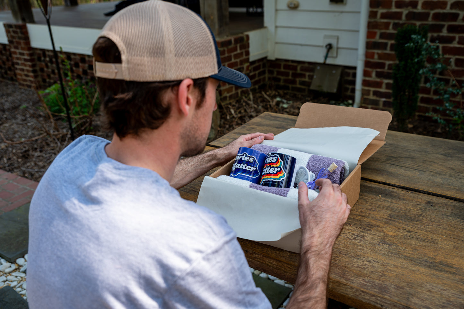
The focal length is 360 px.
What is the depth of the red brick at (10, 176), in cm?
328.3
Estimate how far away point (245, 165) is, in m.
1.257
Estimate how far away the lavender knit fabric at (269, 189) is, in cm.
112.9
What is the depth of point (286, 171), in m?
1.205
